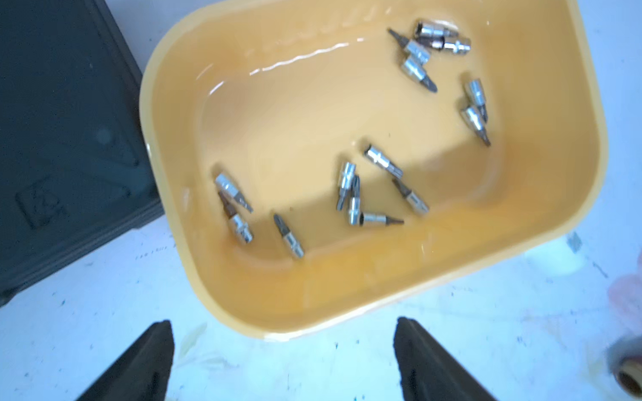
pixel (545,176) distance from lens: 20.8 cm.
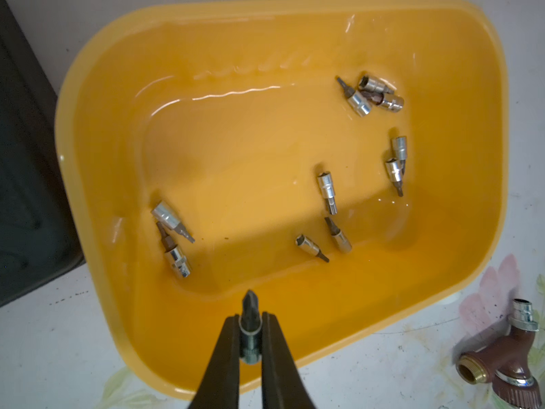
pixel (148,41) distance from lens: 8.1 cm.
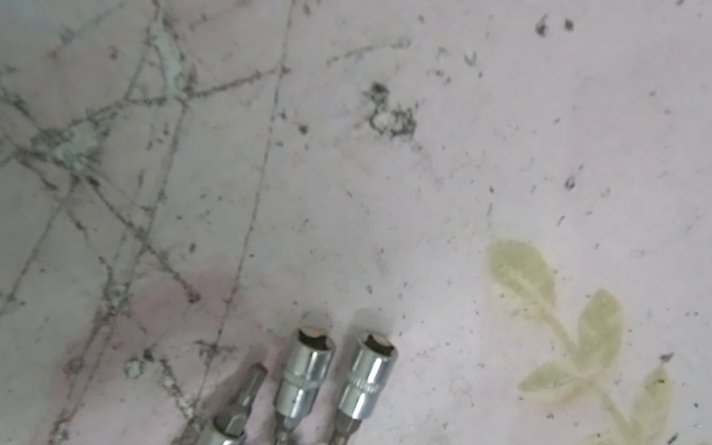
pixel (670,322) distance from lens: 14.2 cm.
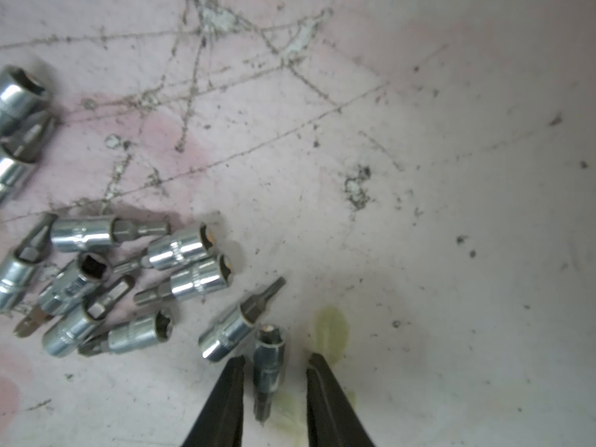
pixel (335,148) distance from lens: 8.3 cm.
